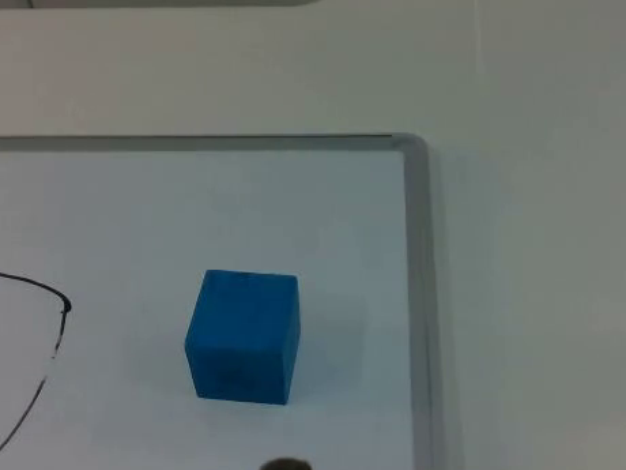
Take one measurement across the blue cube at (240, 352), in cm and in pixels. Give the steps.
Real span ≈ 6.7 cm
Edges: (237, 399), (247, 273)
Span in the image = √((247 - 237)² + (399 - 273)²) = 126 px
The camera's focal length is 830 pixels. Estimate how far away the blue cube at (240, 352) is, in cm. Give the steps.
Depth = focal length · real span / span in the image = 830 · 6.7 / 126 = 44.1 cm
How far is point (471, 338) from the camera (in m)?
0.471
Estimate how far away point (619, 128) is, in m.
0.592
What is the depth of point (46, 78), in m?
0.651
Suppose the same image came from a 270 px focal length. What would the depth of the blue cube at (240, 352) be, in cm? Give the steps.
Depth = focal length · real span / span in the image = 270 · 6.7 / 126 = 14.4 cm
